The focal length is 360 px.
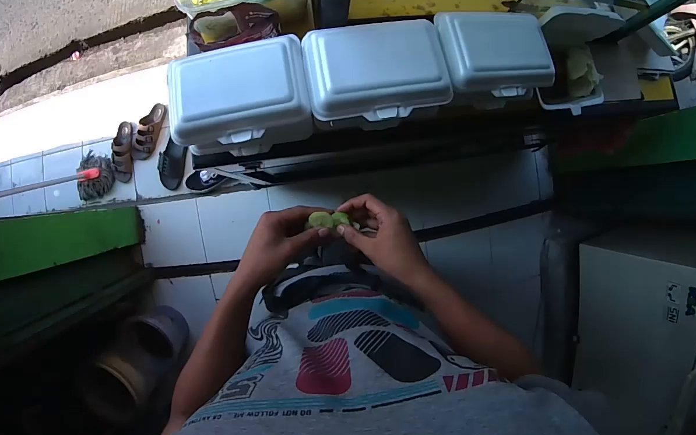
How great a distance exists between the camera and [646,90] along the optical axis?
1.915 ft

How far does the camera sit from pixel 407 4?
512 mm

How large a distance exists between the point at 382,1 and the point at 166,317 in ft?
4.229

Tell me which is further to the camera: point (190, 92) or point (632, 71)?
point (632, 71)

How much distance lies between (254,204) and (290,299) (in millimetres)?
897

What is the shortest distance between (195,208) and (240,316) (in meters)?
1.022

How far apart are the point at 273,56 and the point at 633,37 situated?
820 mm

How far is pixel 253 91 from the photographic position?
399 millimetres

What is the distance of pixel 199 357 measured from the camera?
0.402m

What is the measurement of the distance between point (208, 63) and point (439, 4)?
395mm

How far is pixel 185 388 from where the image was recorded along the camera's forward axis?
386 millimetres

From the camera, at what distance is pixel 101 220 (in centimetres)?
100.7

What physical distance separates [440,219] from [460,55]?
104.5 cm

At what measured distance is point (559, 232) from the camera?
56.90 inches

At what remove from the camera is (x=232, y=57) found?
398 millimetres

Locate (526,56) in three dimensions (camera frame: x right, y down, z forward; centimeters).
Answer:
(26.1, -22.0, 42.9)

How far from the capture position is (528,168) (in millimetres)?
1428

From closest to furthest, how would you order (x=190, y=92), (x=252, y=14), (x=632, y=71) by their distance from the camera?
(x=190, y=92)
(x=252, y=14)
(x=632, y=71)

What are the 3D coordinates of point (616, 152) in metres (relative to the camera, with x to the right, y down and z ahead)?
(0.778, -0.150, 0.807)

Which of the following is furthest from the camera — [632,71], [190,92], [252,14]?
[632,71]

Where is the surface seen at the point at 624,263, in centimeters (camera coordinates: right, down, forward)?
(101.8, 21.6, 102.9)
